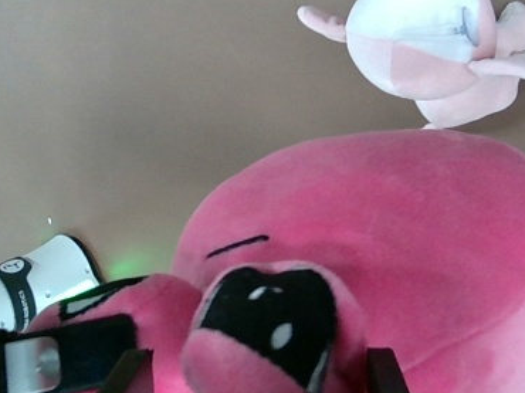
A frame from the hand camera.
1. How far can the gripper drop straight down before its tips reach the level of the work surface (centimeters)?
I'd estimate 40.2 centimetres.
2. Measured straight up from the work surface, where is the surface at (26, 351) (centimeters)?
Its height is 42.9 centimetres.
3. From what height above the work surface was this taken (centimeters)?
It's 50.7 centimetres up.
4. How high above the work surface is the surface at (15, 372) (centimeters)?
It's 43.4 centimetres up.
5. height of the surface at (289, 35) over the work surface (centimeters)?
It's 0.0 centimetres up.
